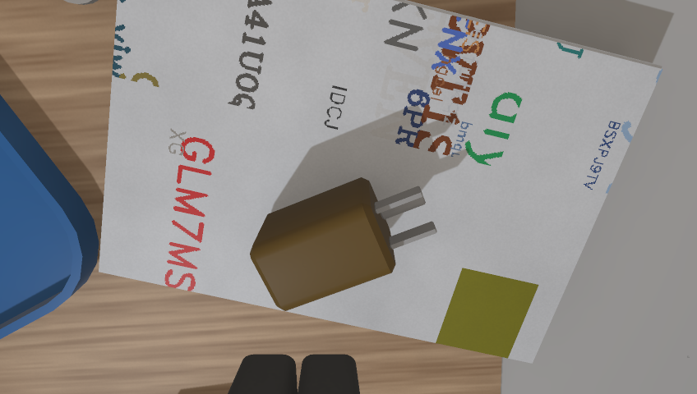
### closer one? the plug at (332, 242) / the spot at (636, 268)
the plug at (332, 242)

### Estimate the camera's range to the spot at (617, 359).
about 21.3 cm

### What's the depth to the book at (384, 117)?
about 15.8 cm

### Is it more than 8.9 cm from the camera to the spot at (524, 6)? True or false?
true

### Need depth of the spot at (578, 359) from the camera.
about 21.4 cm

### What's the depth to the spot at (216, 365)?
about 21.7 cm

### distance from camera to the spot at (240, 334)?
about 21.1 cm

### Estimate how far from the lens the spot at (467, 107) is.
about 15.6 cm

